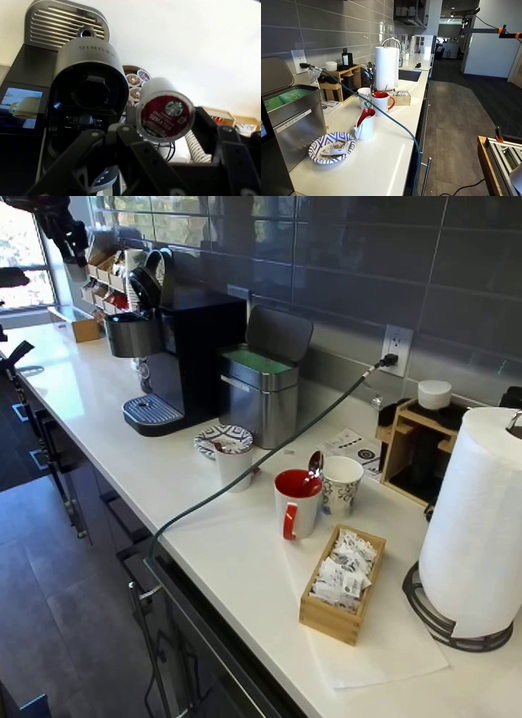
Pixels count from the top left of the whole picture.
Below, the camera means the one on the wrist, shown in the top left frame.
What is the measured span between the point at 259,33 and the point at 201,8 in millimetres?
238

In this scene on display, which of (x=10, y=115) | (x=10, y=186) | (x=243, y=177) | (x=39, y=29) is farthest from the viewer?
(x=39, y=29)

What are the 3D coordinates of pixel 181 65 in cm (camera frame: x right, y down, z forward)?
(16.9, -10.7, 67.0)

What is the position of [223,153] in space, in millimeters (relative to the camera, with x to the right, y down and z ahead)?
(44, 26, 95)

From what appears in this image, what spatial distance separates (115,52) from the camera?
34.1cm

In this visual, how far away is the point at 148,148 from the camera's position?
0.322 feet

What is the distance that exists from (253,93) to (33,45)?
2.707 feet

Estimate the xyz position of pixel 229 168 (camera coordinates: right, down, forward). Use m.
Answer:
(0.041, 0.030, 0.084)

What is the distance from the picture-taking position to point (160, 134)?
15.9 cm

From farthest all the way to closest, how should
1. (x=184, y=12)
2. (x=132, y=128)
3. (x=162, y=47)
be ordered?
(x=162, y=47)
(x=184, y=12)
(x=132, y=128)

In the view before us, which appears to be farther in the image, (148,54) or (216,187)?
(148,54)

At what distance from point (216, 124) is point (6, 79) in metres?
0.367

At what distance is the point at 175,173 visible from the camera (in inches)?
3.12

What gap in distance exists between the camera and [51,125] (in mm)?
303

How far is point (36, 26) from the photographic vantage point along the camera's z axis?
0.463m

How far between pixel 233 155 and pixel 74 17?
46.6 cm

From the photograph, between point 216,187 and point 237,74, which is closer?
point 216,187

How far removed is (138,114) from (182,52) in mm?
536

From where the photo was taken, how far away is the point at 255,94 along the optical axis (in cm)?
83.7

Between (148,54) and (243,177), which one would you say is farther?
(148,54)

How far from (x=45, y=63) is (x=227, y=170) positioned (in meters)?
0.443

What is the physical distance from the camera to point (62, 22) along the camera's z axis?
18.41 inches

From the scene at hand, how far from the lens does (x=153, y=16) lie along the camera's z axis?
548mm
